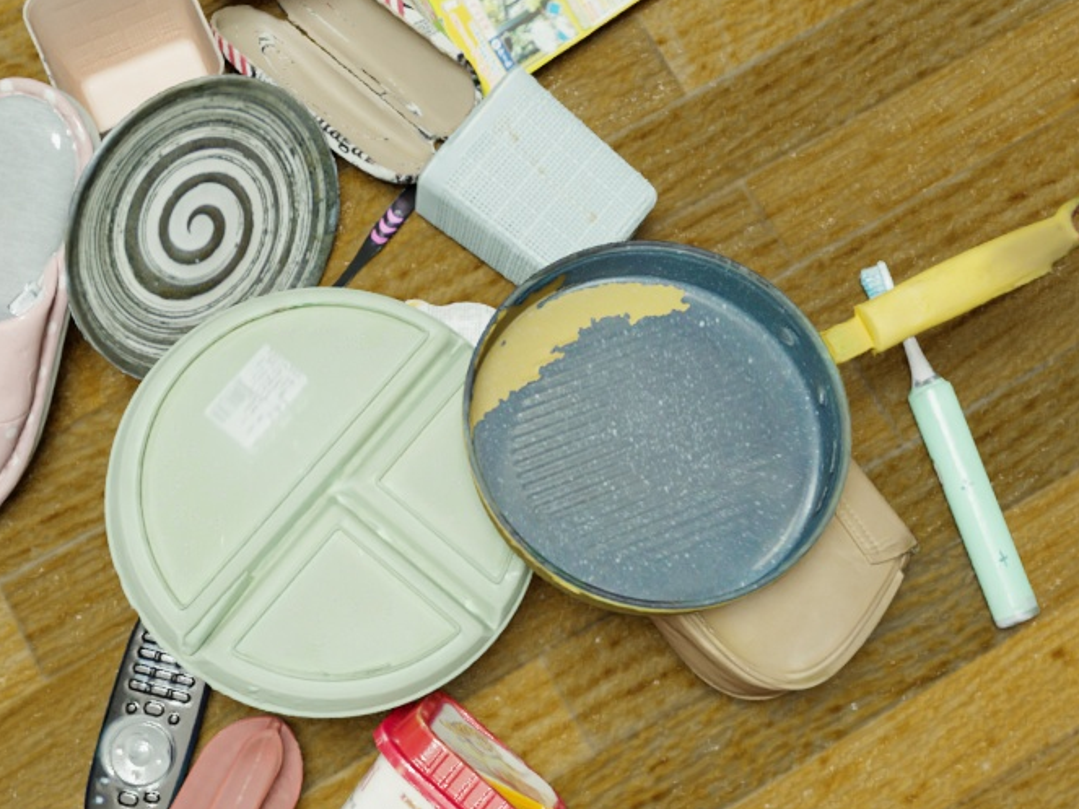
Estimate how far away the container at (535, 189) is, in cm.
86.3
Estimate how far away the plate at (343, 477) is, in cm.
77.1
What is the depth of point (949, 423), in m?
0.859
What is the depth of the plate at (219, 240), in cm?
82.9
